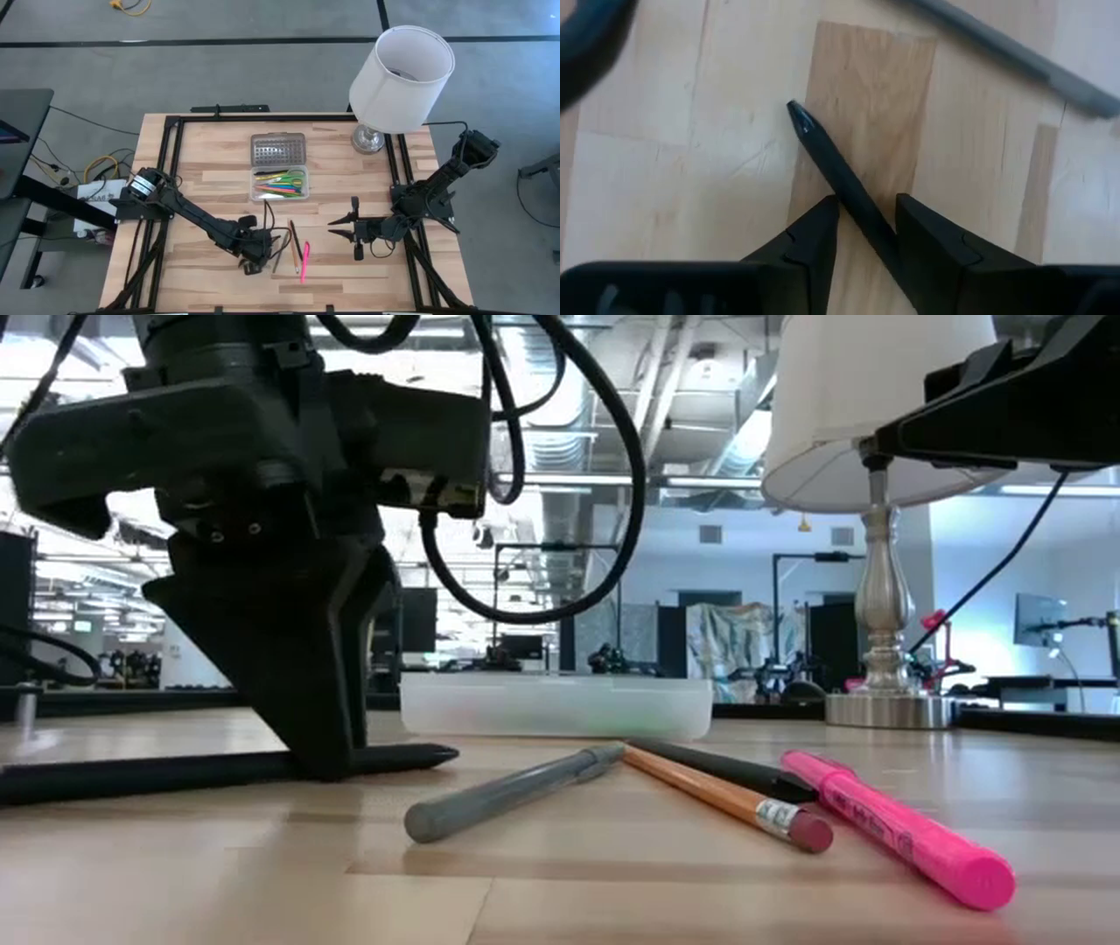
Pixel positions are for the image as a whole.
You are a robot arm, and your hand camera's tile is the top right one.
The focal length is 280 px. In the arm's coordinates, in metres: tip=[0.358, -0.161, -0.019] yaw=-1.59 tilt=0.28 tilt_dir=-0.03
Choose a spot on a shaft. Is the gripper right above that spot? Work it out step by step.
Shaft: at (862, 214)
Where the gripper would land: (868, 210)
Offset right in the picture ≈ -0.004 m
Offset up in the picture ≈ 0.004 m
Picture right, in the arm's axes = (cos(yaw), sin(yaw)) = (cos(-1.59), sin(-1.59)) = (-0.019, -1.000)
Picture up, in the arm's axes = (-sin(yaw), cos(yaw)) = (1.000, -0.019)
Move = offset right × picture right + offset up × picture up = -0.004 × (-0.019, -1.000) + 0.004 × (1.000, -0.019) = (0.004, 0.004) m
New position = tip + move = (0.358, -0.161) + (0.004, 0.004) = (0.362, -0.157) m
Length of the move = √(0.004² + 0.004²) = 0.006 m
Lined up (within 0.02 m)? 0.006 < 0.02, so yes
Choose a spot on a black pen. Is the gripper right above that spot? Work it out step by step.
Black pen: at (831, 166)
Where the gripper would land: (868, 210)
Offset right in the picture ≈ -0.013 m
Offset up in the picture ≈ 0.019 m
Picture right, in the arm's axes = (cos(yaw), sin(yaw)) = (cos(-1.59), sin(-1.59)) = (-0.019, -1.000)
Picture up, in the arm's axes = (-sin(yaw), cos(yaw)) = (1.000, -0.019)
Move = offset right × picture right + offset up × picture up = -0.013 × (-0.019, -1.000) + 0.019 × (1.000, -0.019) = (0.019, 0.013) m
New position = tip + move = (0.358, -0.161) + (0.019, 0.013) = (0.377, -0.148) m
Length of the move = √(0.019² + 0.013²) = 0.023 m
Lined up (within 0.02 m)? 0.023 ≥ 0.02, so no
